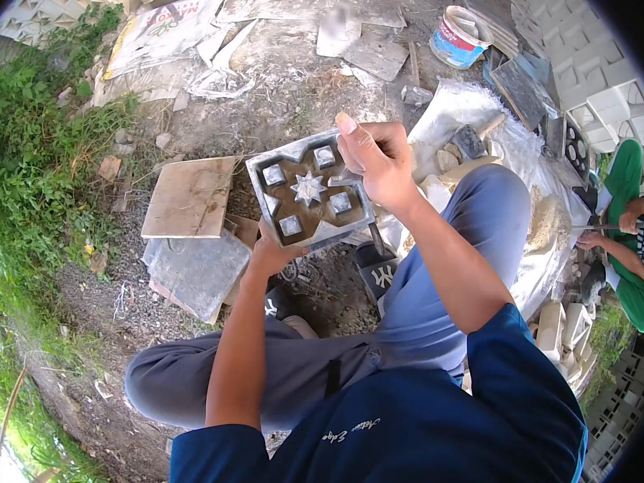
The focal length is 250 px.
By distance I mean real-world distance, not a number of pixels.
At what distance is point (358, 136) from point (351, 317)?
56.4 centimetres

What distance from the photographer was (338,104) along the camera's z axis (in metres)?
0.64

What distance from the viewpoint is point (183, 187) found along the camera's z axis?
1.959 ft

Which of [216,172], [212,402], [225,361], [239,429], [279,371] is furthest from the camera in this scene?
[216,172]

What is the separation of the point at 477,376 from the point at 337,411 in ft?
0.58

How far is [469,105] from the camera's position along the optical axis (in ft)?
2.02

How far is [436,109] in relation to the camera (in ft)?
2.03

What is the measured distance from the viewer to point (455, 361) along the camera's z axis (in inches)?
15.24

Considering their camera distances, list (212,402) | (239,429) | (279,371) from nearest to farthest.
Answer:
1. (239,429)
2. (212,402)
3. (279,371)

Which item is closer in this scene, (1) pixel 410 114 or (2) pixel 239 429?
(2) pixel 239 429

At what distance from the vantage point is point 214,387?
275 mm

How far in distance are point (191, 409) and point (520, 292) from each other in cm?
101.4

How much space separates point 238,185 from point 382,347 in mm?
556

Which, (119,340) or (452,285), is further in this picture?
(119,340)

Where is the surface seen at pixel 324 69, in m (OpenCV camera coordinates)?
(0.018, -0.509, 0.605)

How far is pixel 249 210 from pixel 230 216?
58 millimetres

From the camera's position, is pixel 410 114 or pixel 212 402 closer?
pixel 212 402

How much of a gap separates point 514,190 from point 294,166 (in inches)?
18.58

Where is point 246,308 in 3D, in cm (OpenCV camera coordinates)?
(-11.9, 10.6, 37.1)

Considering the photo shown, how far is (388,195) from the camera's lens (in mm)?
236

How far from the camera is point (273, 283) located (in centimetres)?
65.8

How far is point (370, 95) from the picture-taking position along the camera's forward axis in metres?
0.64

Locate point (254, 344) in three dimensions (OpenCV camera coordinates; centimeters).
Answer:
(-9.8, 15.3, 33.6)
